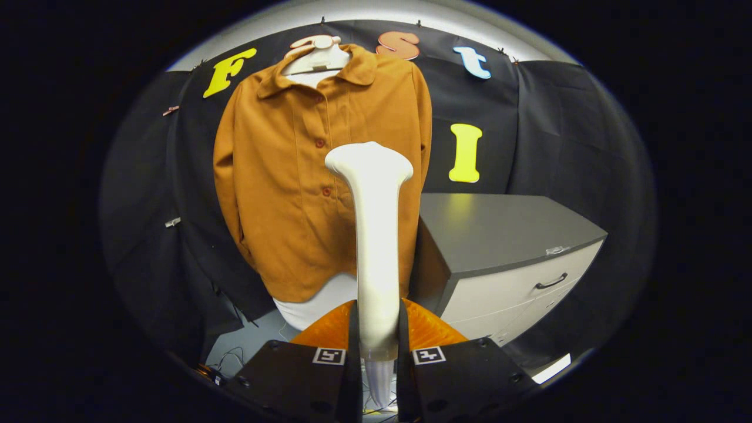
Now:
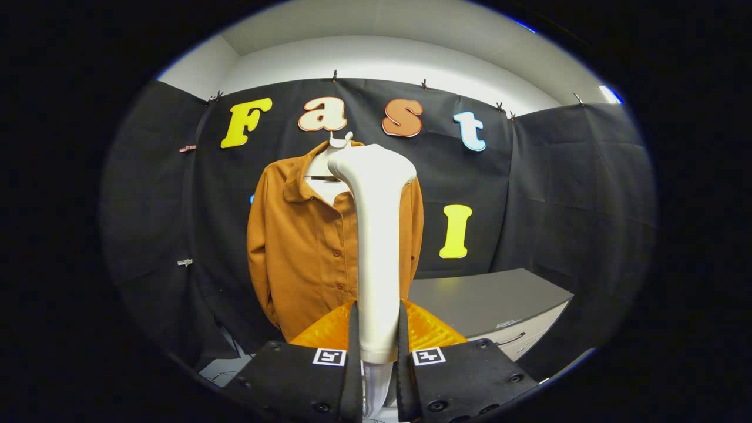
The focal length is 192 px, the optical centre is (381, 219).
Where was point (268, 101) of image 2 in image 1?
[252, 50]
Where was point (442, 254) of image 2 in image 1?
[451, 176]
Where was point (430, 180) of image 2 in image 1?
[434, 99]
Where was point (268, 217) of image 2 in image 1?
[239, 122]
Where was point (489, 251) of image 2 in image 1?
[502, 184]
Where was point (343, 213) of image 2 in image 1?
[328, 99]
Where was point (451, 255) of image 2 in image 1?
[462, 178]
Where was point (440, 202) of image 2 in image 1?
[446, 120]
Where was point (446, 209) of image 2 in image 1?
[454, 127]
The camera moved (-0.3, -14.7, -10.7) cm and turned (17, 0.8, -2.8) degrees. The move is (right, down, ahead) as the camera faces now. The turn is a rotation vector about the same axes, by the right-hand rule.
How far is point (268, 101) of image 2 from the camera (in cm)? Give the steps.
Match in image 1: (252, 50)
Lens distortion: too large to triangulate
Depth ≈ 71.2 cm
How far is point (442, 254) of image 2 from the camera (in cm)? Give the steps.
Match in image 1: (451, 176)
Lens distortion: too large to triangulate
Depth ≈ 99.0 cm
